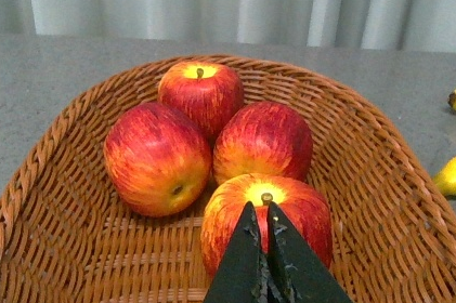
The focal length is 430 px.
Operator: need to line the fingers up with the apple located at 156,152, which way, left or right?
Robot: left
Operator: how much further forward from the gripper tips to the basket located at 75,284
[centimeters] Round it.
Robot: 8
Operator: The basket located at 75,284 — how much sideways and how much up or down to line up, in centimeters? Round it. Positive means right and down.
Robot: [-9, +13]
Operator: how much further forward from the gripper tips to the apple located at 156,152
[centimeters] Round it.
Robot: 14
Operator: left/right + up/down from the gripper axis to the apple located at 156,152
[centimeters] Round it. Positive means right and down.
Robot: [-4, +8]
